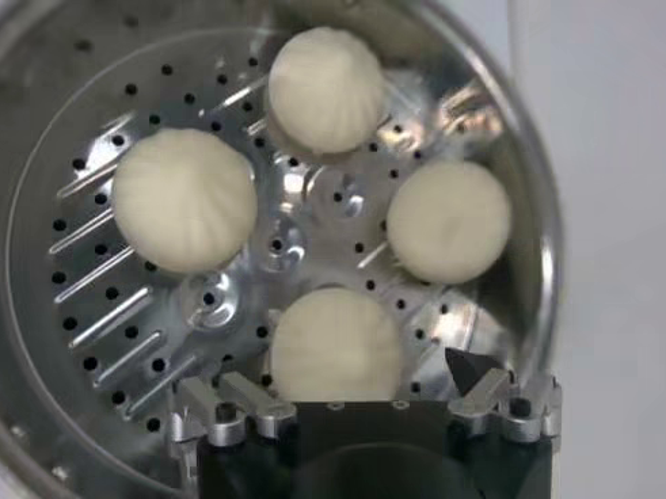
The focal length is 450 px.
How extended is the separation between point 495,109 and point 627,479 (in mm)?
321

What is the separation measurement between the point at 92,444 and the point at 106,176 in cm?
14.2

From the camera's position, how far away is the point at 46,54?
21.5cm

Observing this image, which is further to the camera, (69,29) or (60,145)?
(60,145)

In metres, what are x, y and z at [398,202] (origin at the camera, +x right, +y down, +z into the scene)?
(0.040, -0.029, 0.274)

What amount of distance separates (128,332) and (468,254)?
194mm

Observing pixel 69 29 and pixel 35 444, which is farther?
pixel 69 29

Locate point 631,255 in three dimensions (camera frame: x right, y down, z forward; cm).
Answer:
(26.4, 0.5, 39.0)

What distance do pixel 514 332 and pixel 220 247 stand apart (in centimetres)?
17.5

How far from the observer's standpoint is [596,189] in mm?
408

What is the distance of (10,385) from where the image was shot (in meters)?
0.20

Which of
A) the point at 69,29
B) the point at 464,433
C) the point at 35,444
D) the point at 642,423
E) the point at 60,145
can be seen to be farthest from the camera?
the point at 642,423

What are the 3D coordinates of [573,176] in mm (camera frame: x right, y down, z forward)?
(224, -67, 413)

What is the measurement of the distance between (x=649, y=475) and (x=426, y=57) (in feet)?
1.20

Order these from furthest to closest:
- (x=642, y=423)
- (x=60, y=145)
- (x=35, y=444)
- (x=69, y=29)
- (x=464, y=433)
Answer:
(x=642, y=423) > (x=60, y=145) > (x=69, y=29) > (x=35, y=444) > (x=464, y=433)

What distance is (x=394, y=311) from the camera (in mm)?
284

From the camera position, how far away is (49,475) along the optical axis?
0.542 feet

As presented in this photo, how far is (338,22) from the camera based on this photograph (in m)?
0.28

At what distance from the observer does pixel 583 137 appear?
1.377 ft

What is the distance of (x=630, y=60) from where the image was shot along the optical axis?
1.384ft

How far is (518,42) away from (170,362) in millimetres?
440

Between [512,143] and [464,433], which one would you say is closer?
[464,433]

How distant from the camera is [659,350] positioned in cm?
36.7
